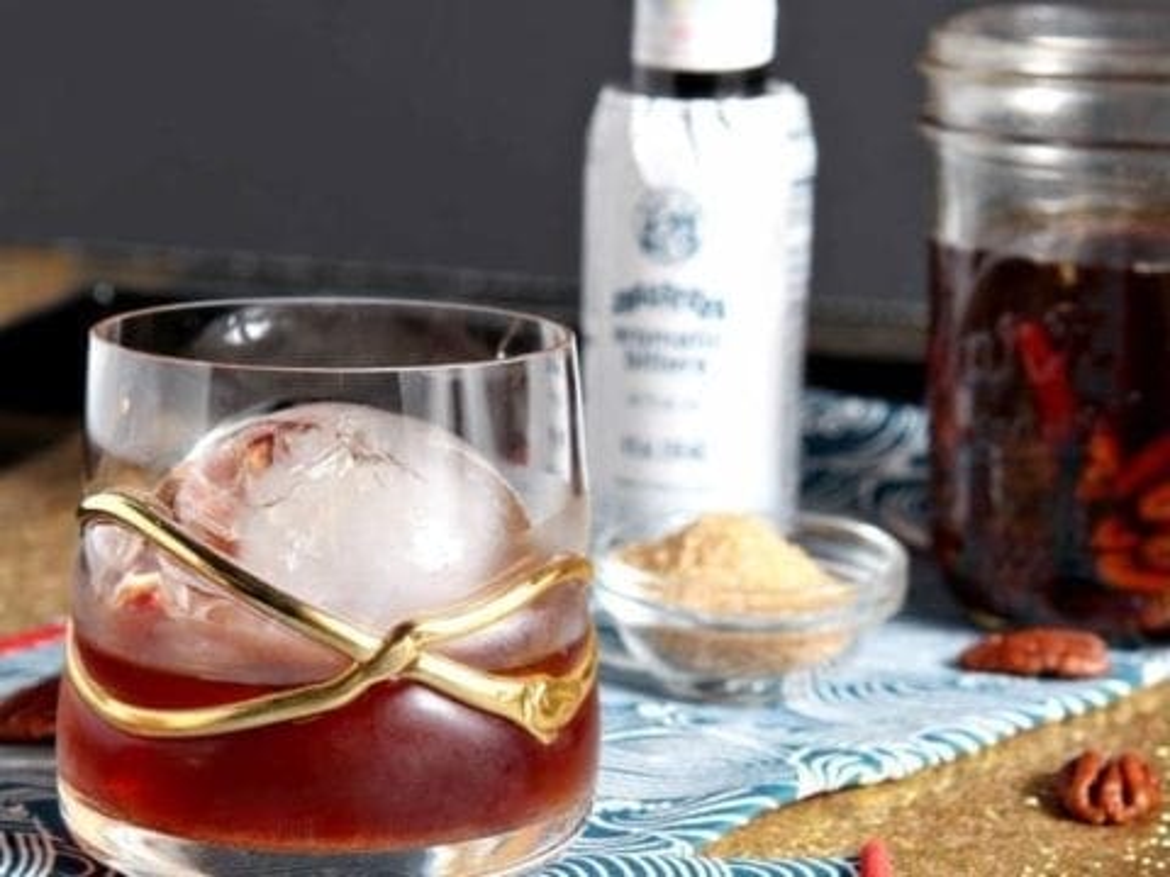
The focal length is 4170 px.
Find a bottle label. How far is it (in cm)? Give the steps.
Pixel: (695, 303)
Opposite edges: (686, 512), (705, 103)
Size in the image = √((705 − 686)² + (512 − 103)²) = 409 px
True size ≈ 9.2 cm
Distance from the camera = focal length × true size ÷ size in the image = 4170 × 9.2 ÷ 409 = 93.8 cm
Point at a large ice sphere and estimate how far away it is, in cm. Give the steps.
Pixel: (349, 510)
Opposite edges: (174, 476), (515, 539)
Size in the image = √((515 − 174)² + (539 − 476)²) = 347 px
True size ≈ 6.1 cm
Distance from the camera = focal length × true size ÷ size in the image = 4170 × 6.1 ÷ 347 = 73.3 cm
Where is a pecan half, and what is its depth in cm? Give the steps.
Pixel: (1039, 654)
Opposite edges: (961, 654), (1107, 654)
Size in the image = 1107 − 961 = 146 px
True size ≈ 3.1 cm
Distance from the camera = focal length × true size ÷ size in the image = 4170 × 3.1 ÷ 146 = 88.5 cm
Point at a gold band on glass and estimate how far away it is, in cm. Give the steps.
Pixel: (349, 641)
Opposite edges: (71, 632), (593, 671)
Size in the image = √((593 − 71)² + (671 − 632)²) = 523 px
True size ≈ 9.0 cm
Distance from the camera = focal length × true size ÷ size in the image = 4170 × 9.0 ÷ 523 = 71.8 cm
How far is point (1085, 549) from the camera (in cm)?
91.1
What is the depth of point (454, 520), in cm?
72.9
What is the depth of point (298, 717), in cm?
71.5
